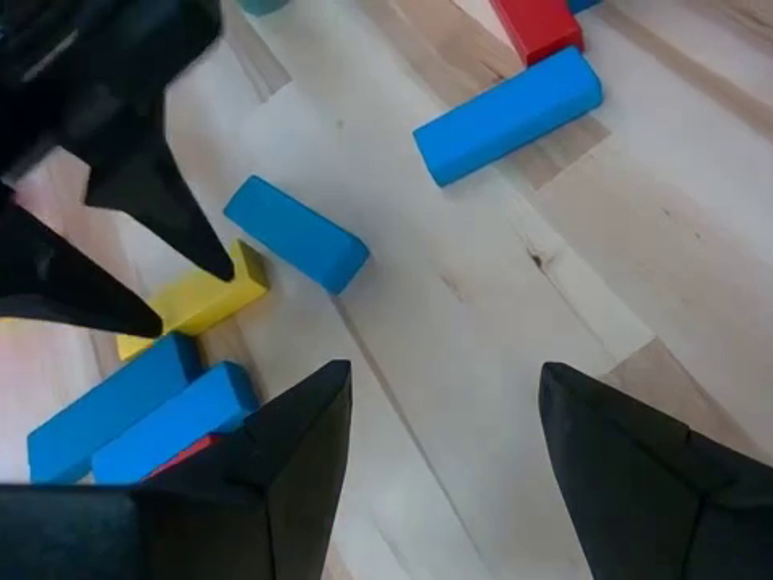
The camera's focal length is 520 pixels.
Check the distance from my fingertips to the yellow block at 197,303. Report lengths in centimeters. 16.2 cm
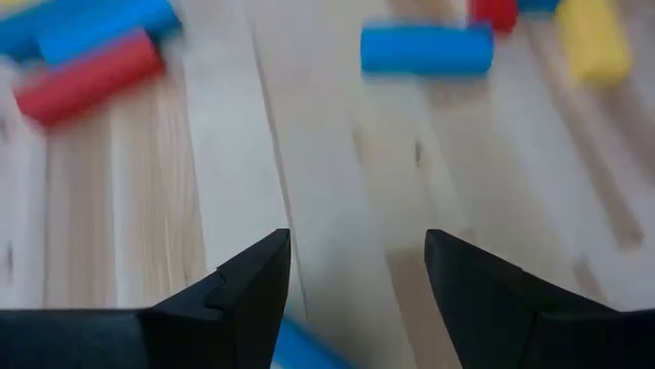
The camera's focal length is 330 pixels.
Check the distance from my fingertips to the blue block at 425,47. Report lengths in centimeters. 13.4 cm
